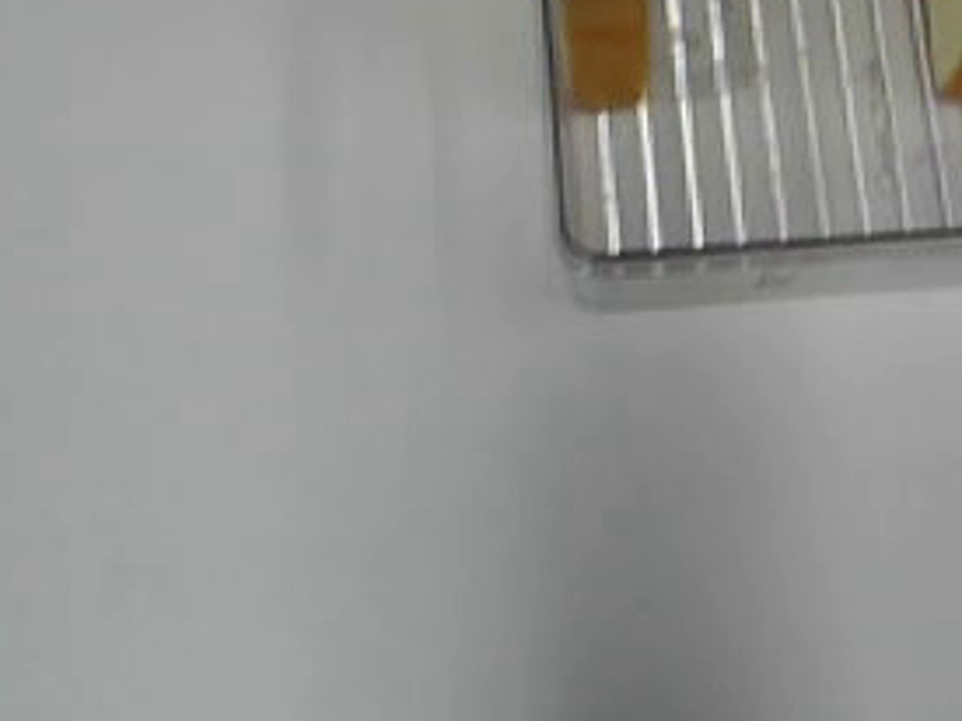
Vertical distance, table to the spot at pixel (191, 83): 0.0cm
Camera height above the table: 41.4cm
